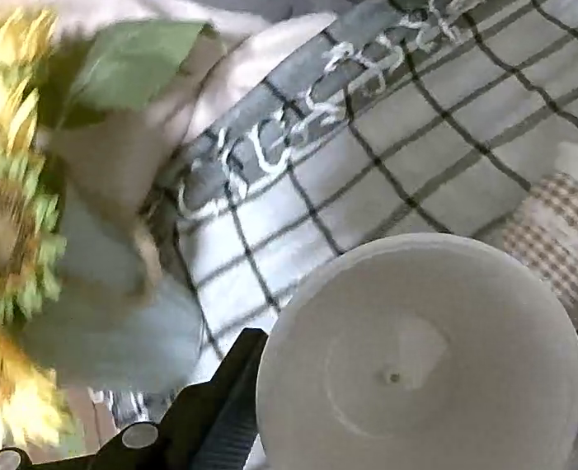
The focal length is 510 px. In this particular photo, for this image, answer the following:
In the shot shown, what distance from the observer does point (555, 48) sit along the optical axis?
32.7 cm

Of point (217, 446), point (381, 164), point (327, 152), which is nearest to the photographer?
point (217, 446)

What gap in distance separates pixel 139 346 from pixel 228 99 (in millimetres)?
214

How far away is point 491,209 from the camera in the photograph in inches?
11.89

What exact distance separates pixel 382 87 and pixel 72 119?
241 mm

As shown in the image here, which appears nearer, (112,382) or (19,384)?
(19,384)

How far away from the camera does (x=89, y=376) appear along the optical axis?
1.021ft

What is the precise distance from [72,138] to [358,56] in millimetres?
235

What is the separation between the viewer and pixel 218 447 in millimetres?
85

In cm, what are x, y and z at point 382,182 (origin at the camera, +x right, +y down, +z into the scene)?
(6.7, -3.8, 35.8)

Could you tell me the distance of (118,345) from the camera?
0.316 m

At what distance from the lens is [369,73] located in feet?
1.320

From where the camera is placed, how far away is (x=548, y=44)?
1.089 feet

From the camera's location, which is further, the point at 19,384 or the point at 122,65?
the point at 122,65

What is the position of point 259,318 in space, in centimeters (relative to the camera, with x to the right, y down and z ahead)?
(-2.3, 6.0, 36.5)

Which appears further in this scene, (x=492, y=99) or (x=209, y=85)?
(x=209, y=85)

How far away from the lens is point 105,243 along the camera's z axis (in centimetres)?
30.0

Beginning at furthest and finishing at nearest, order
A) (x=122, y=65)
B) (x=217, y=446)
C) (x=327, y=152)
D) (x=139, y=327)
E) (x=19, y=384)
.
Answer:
(x=327, y=152), (x=139, y=327), (x=122, y=65), (x=19, y=384), (x=217, y=446)

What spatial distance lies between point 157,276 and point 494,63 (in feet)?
0.960

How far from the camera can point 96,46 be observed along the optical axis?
30.3 centimetres

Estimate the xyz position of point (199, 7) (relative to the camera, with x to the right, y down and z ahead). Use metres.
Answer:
(-0.086, -0.191, 0.405)

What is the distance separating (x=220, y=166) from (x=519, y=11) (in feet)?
0.929

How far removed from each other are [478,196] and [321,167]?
13.2cm
